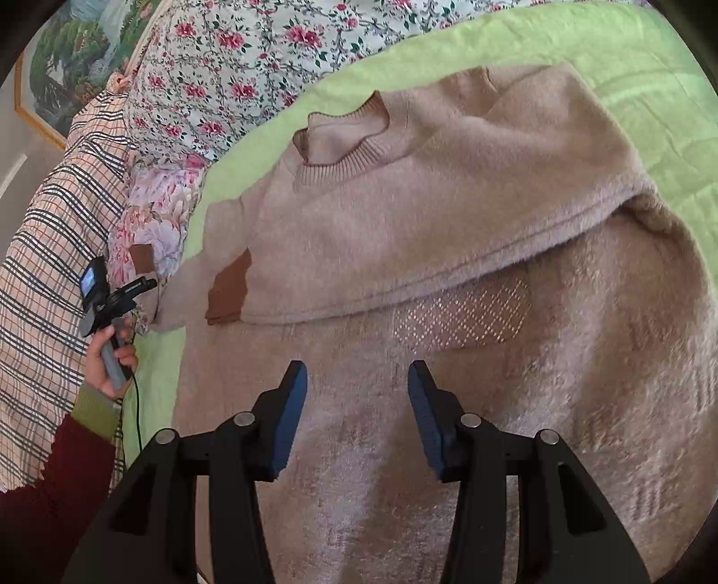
[request] Guess how far the sweater at (449, 252) is from the lens.
[reply] 143 mm.
[request] am i right that pixel (203, 466) is further from camera than pixel (156, 333)
[reply] No.
[request] In this image, which is closer: pixel (507, 358) or pixel (244, 342)?
[reply] Pixel (507, 358).
[request] I need the actual distance from pixel (208, 308) to the sweater at (449, 252), not the on-screen one.
[reply] 267 mm.
[request] Please report the distance between the lens and pixel (160, 111).
[reply] 366 mm.
[request] How far is pixel (479, 423) from me, looking through this camera?
[reply] 72 mm.
